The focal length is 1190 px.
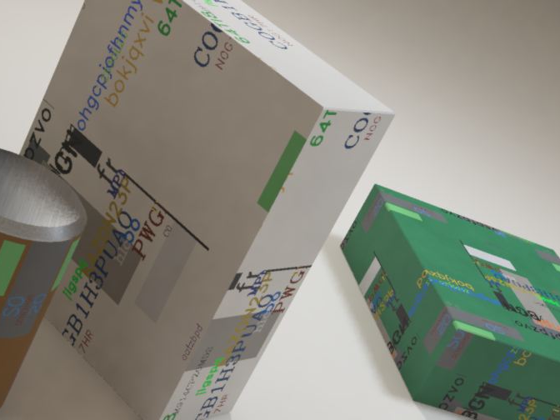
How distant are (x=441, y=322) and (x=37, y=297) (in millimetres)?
327

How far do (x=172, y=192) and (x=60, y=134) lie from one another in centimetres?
8.7

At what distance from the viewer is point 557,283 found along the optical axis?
0.914 meters

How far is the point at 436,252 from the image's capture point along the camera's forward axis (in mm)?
850

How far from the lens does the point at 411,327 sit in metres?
0.802

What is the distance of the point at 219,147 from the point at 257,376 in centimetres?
18.4

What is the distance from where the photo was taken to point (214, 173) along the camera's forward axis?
579 mm

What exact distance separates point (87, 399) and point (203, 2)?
210 millimetres

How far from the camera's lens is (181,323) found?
23.40 inches

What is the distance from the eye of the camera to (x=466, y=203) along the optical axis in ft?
3.926

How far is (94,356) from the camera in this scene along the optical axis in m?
0.632

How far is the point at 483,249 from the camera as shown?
90.3 cm

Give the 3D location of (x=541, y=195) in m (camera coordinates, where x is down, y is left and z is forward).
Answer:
(-0.017, -0.296, 1.355)

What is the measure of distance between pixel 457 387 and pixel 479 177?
559 mm

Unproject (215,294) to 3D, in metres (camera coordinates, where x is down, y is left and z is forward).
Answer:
(0.041, 0.031, 0.581)

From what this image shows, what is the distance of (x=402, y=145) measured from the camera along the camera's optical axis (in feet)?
4.174

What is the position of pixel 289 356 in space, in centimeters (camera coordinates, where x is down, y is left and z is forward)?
(9.1, -0.6, 74.7)
